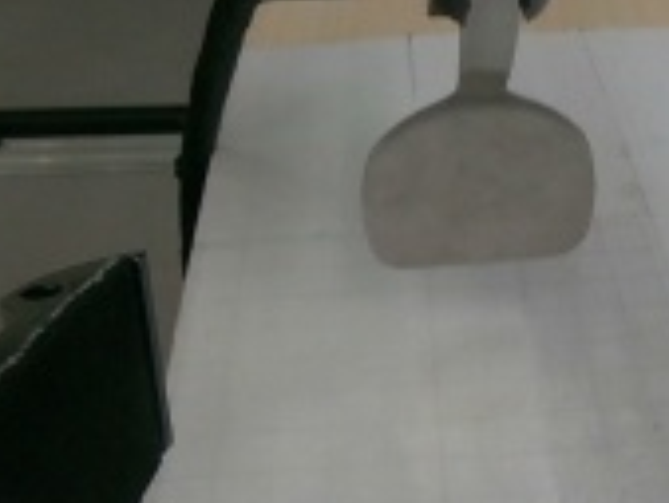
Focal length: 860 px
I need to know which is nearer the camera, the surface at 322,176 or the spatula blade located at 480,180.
the spatula blade located at 480,180

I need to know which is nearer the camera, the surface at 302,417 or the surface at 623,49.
the surface at 302,417

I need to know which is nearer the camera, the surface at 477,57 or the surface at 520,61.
the surface at 477,57

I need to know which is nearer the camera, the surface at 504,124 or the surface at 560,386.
the surface at 504,124

